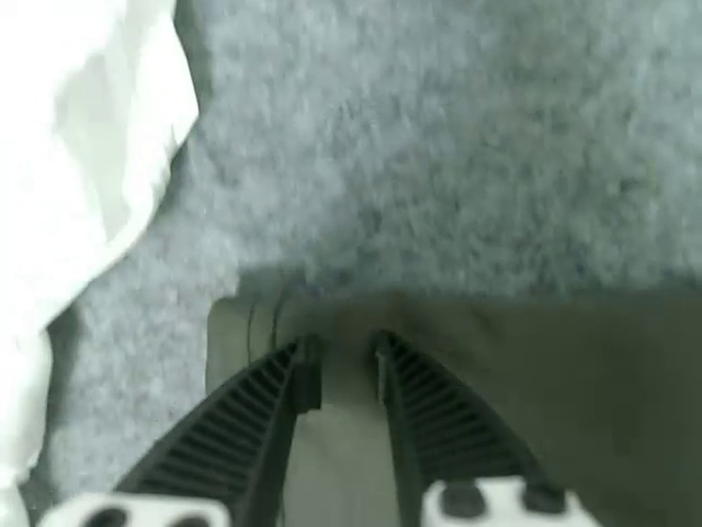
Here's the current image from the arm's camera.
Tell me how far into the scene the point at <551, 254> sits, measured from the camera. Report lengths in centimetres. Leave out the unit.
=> 14.2
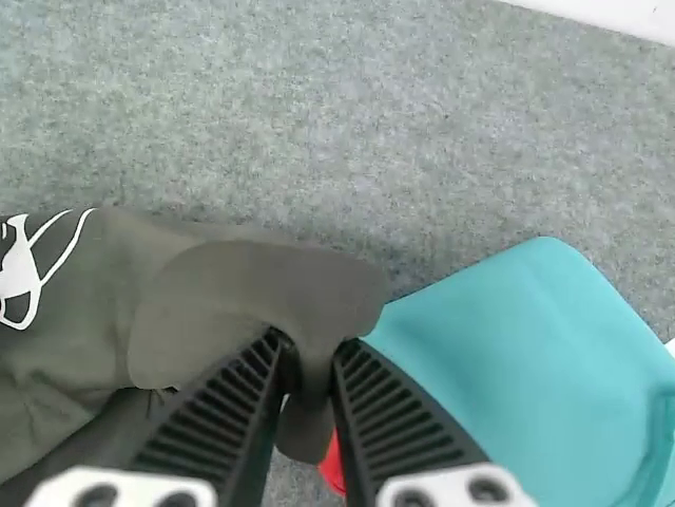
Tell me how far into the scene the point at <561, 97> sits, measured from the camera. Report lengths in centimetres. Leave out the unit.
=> 38.7
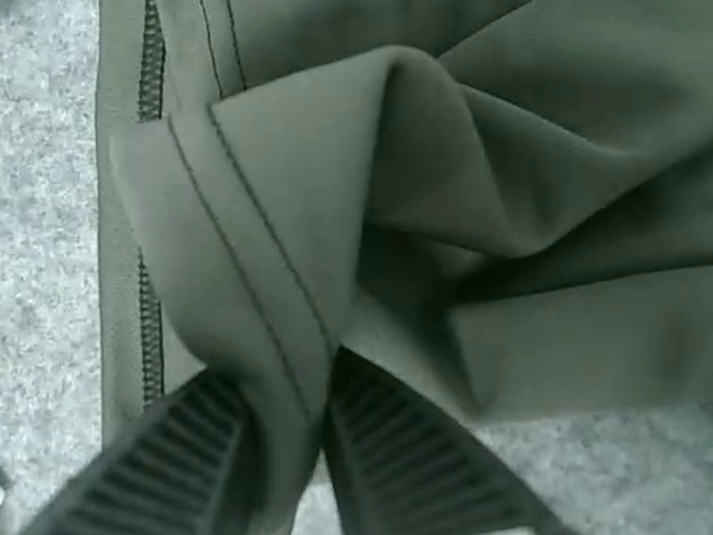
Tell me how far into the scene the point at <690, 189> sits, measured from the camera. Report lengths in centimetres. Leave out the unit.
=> 16.5
